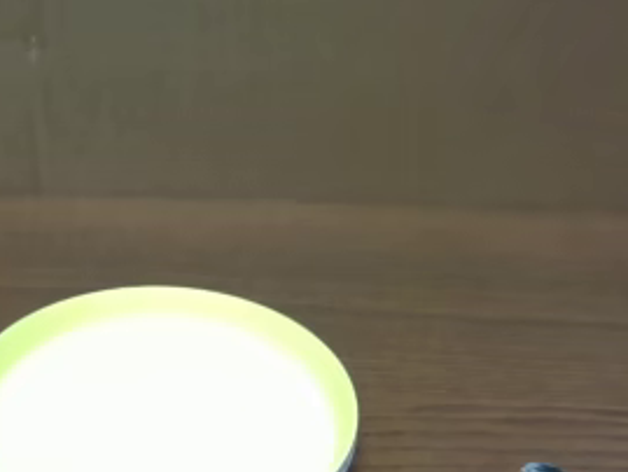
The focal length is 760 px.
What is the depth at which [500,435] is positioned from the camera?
1.296 feet

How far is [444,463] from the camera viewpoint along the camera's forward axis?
1.218ft

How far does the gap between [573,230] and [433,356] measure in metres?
0.22

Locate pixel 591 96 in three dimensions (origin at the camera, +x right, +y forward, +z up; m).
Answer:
(0.200, 0.621, 0.104)

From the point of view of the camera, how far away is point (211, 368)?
0.40 meters

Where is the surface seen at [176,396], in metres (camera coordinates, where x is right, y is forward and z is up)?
(-0.070, 0.382, -0.082)

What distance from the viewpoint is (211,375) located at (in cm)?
39.9

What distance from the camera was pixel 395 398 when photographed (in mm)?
412

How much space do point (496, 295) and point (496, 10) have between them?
0.21m

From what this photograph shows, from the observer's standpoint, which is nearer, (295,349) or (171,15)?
(295,349)

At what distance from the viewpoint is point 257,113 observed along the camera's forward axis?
1.986 feet

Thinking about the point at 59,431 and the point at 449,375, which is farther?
the point at 449,375

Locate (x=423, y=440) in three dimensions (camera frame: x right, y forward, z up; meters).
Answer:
(0.050, 0.385, -0.098)

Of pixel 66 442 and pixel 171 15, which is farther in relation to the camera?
pixel 171 15

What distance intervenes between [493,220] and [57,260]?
0.33m

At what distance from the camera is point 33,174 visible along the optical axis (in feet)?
2.00

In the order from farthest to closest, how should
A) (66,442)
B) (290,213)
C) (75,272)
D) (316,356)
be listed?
(290,213) → (75,272) → (316,356) → (66,442)

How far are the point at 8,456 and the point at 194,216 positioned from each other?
29.6cm

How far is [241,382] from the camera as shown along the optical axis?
0.40 metres

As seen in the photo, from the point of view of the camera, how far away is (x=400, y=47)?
1.947ft

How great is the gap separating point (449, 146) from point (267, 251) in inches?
6.99

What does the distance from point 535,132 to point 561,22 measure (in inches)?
3.25

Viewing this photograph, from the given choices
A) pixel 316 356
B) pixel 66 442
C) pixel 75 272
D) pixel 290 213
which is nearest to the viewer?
pixel 66 442
